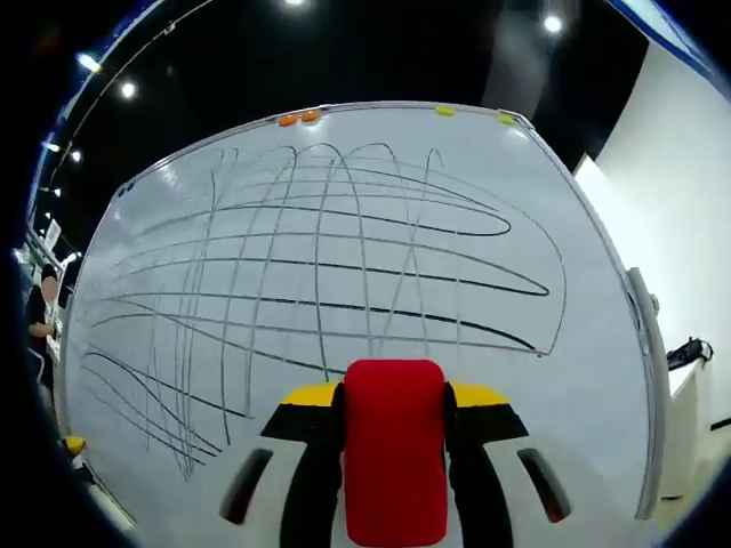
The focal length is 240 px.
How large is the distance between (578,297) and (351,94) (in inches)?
57.56

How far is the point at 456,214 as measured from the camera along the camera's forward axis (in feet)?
0.604

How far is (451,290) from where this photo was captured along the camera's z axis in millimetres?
151

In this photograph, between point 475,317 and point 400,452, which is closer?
point 400,452

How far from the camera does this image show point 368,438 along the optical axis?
0.291 ft

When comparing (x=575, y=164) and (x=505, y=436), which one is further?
(x=575, y=164)

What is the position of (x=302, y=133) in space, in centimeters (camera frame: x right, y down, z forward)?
(-11.0, -18.6, 25.7)

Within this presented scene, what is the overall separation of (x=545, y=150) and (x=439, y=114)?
16.0 cm

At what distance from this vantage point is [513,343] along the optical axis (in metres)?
0.132

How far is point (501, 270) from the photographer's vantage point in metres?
0.159

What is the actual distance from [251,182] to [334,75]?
1268 millimetres

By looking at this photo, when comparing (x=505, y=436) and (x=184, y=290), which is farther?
(x=184, y=290)

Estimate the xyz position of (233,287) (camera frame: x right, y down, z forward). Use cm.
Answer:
(-11.3, 0.7, 15.1)

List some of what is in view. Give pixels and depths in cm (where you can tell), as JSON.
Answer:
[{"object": "red eraser", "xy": [394, 438], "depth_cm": 8.8}, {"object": "whiteboard", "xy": [378, 206], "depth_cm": 18.7}, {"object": "person", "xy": [39, 307]}]

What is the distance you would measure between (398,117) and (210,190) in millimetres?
255

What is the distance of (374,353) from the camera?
0.131 meters

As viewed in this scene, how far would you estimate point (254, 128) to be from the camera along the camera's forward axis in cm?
28.2

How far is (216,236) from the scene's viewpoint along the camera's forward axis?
6.91 inches
